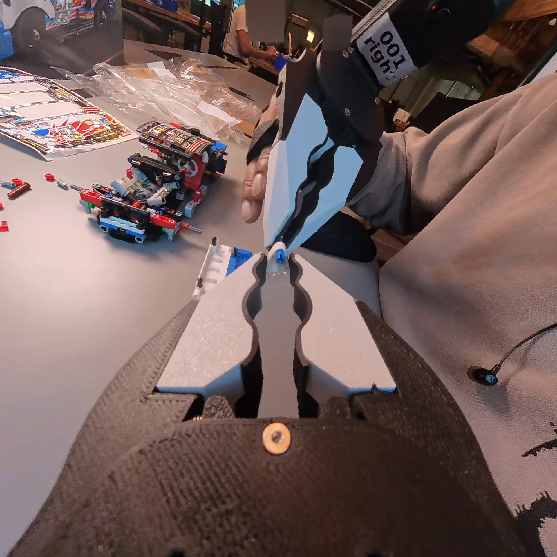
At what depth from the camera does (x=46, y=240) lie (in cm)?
20.4

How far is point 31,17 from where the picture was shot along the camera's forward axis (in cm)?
36.5

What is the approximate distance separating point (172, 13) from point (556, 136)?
405.8 cm

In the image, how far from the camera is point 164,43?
1.017 m

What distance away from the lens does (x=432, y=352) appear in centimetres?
22.4

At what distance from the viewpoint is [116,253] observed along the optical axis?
0.221 metres

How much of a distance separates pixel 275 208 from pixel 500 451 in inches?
8.70

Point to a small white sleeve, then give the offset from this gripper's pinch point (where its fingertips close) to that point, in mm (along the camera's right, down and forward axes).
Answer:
[276, 257], offset (-1, 2, -14)

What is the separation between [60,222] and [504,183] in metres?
0.434

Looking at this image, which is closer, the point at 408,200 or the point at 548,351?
the point at 548,351

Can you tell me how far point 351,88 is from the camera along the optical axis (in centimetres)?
16.8

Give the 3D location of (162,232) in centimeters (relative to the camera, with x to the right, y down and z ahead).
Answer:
(-12.9, -5.1, 26.0)

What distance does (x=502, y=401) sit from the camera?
169 millimetres

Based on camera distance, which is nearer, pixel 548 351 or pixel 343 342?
pixel 343 342

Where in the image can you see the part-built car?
[156,184]

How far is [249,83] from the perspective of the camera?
3.492 feet

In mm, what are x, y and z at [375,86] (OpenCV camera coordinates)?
(76, -151, 183)

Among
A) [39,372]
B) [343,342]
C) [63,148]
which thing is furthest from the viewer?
[63,148]

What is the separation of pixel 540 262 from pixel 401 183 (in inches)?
8.89
